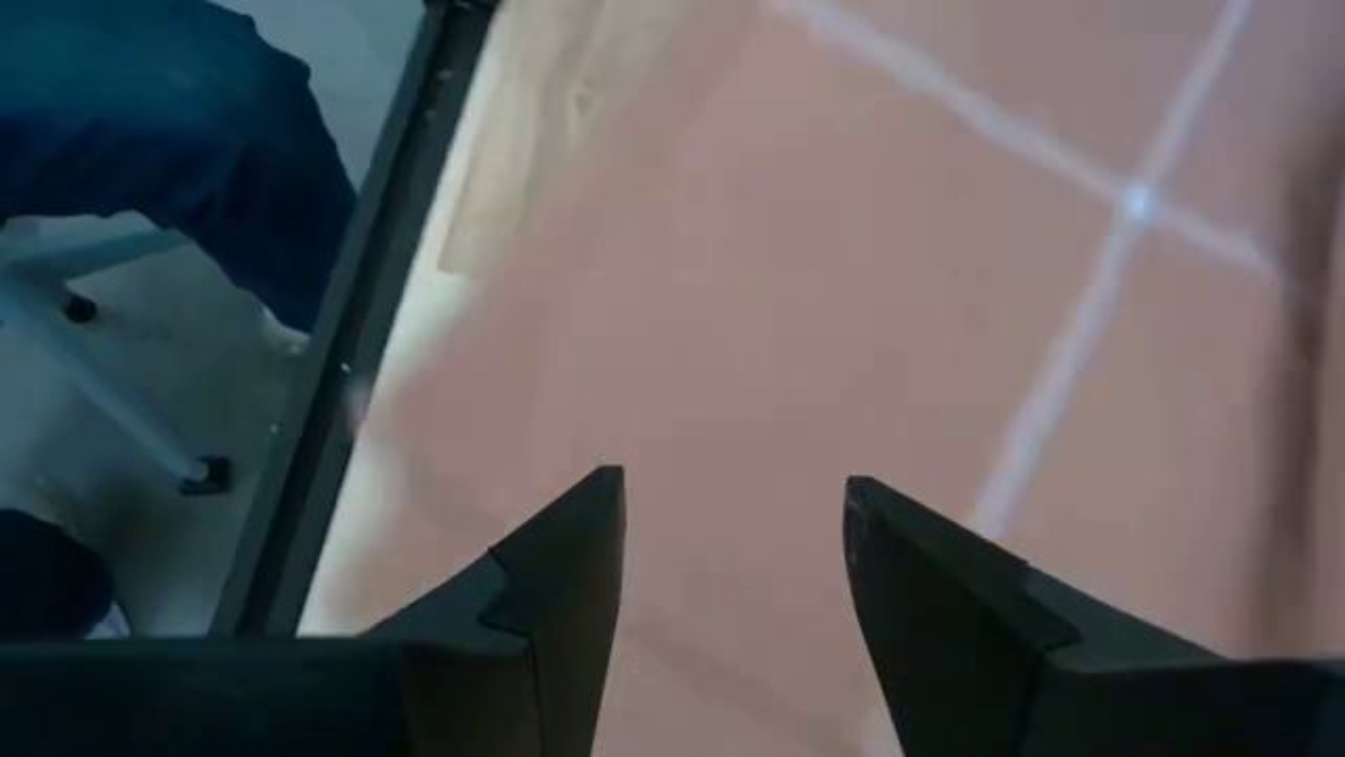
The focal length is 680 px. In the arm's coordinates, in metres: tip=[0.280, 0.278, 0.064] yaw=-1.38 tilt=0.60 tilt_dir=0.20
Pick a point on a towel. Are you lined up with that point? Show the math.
Towel: at (904, 276)
Where the gripper would land if lowered straight down: (715, 518)
Error right in the picture ≈ 0.055 m
Error up in the picture ≈ 0.068 m
Picture right, in the arm's axes = (cos(yaw), sin(yaw)) = (cos(-1.38), sin(-1.38)) = (0.190, -0.982)
Picture up, in the arm's axes = (-sin(yaw), cos(yaw)) = (0.982, 0.190)
Move = error right × picture right + error up × picture up = 0.055 × (0.190, -0.982) + 0.068 × (0.982, 0.190) = (0.077, -0.041) m
Goal = tip + move = (0.280, 0.278) + (0.077, -0.041) = (0.357, 0.237) m
Distance to move = √(0.077² + (-0.041)²) = 0.087 m
Lined up (within 0.02 m)? 0.087 ≥ 0.02, so no
